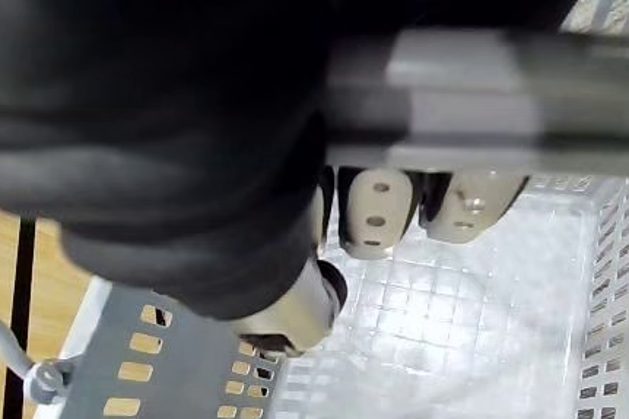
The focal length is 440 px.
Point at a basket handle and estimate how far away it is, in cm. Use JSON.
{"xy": [603, 104], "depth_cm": 5.1}
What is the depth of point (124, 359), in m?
0.20
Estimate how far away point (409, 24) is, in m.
0.06
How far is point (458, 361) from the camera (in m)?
0.31
